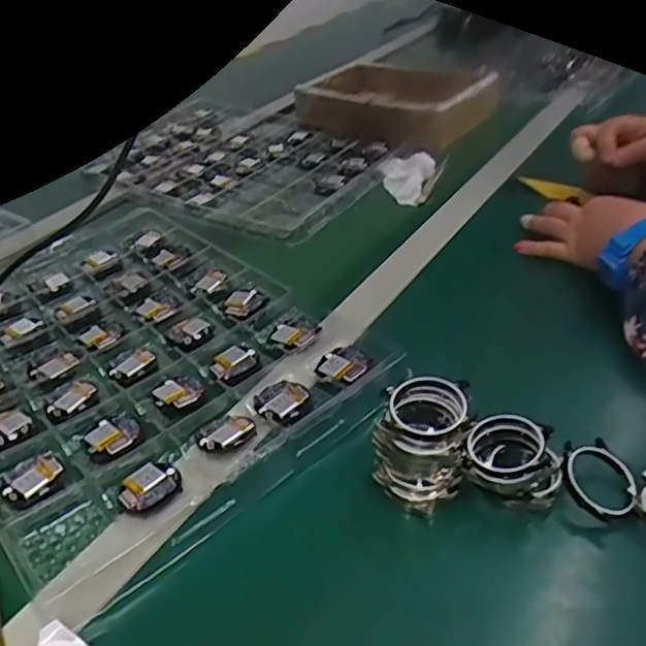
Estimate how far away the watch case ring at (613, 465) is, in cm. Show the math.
Edge pixels: (568, 450), (632, 510)
Actual size ~ 5.5 cm
Apparent size = sqrt((632 - 568)**2 + (510 - 450)**2) = 88 px
Focal length ~ 610 px
Distance from the camera = focal length * actual size / apparent size = 610 * 5.5 / 88 = 38.1 cm
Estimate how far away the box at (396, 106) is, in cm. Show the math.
Edge pixels: (293, 92), (496, 107)
Actual size ~ 32.1 cm
Apparent size = sqrt((496 - 293)**2 + (107 - 92)**2) = 204 px
Distance from the camera = focal length * actual size / apparent size = 610 * 32.1 / 204 = 96.0 cm
